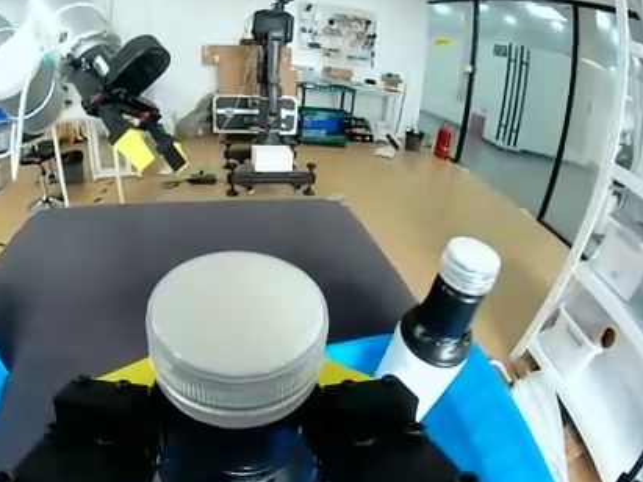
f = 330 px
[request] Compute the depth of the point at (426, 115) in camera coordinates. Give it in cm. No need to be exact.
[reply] 452 centimeters
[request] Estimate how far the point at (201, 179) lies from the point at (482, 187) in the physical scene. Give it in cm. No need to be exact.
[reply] 299 centimeters
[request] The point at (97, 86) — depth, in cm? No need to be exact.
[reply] 28 centimeters
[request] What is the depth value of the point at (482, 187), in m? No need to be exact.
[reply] 3.45 meters
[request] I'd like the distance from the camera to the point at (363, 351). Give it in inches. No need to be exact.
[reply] 12 inches
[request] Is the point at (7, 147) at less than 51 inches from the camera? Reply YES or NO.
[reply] NO
